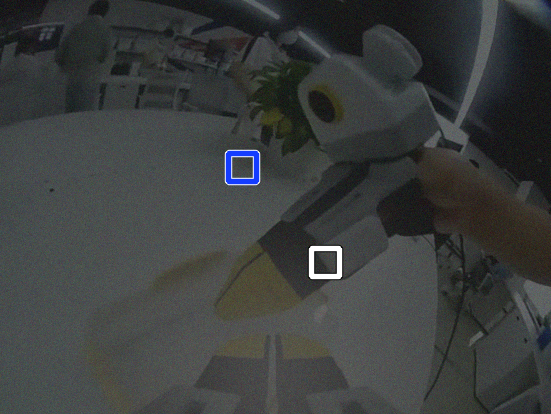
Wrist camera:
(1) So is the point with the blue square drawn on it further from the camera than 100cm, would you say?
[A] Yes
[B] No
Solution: [B] No
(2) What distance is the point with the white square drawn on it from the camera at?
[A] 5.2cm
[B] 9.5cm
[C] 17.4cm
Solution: [B] 9.5cm
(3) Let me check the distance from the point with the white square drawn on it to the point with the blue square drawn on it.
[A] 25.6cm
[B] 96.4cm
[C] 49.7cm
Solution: [C] 49.7cm
